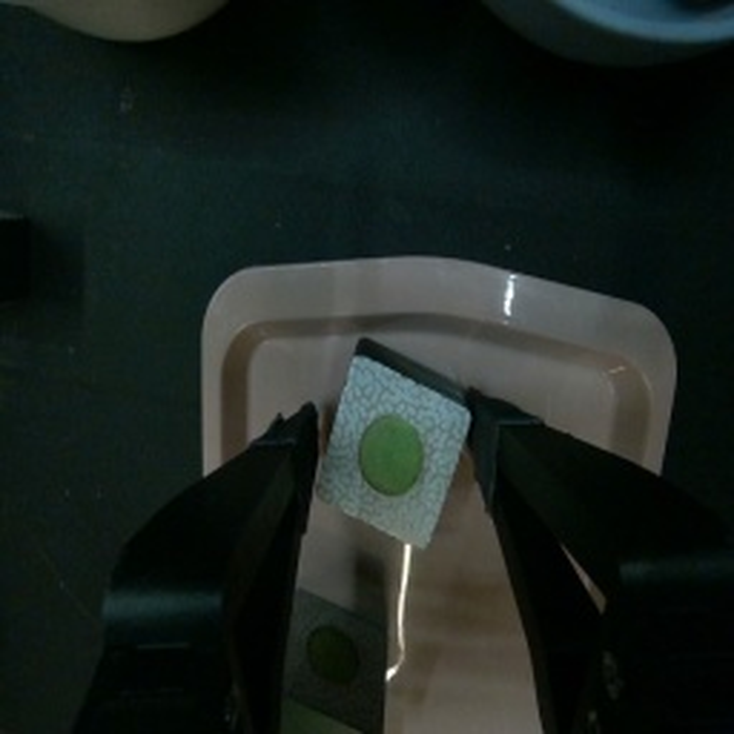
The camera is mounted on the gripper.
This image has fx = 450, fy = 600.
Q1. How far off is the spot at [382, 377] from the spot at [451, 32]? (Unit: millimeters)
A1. 78 millimeters

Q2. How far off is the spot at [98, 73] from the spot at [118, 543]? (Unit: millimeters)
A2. 121 millimeters

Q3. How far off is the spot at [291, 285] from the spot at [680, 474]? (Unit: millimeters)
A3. 135 millimeters

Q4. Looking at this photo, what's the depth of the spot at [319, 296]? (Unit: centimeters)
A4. 13.9 centimeters

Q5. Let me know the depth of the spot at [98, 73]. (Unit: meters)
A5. 0.141 meters

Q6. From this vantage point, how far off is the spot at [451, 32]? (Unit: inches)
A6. 5.2 inches

